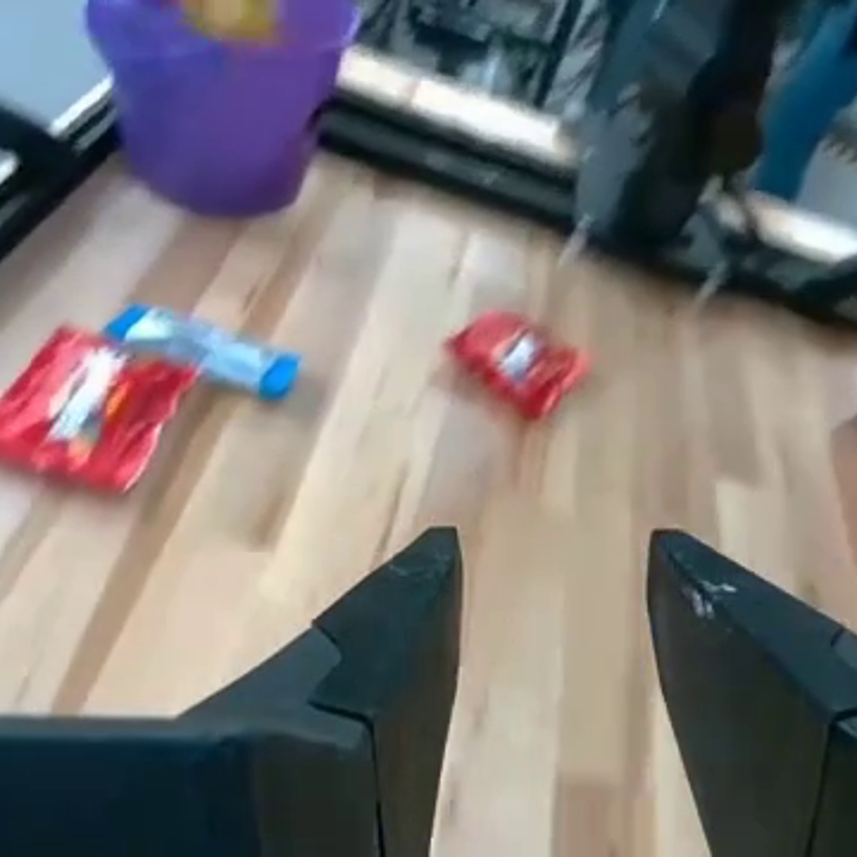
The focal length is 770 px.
Estimate the red packet at pixel (72, 424)'s real width, not how big it looks in the image. (Unit: centimetres) Answer: 6.9 cm
From this vantage point, how far off is the red packet at pixel (72, 424)? (Unit: centimetres) Answer: 33.5 cm
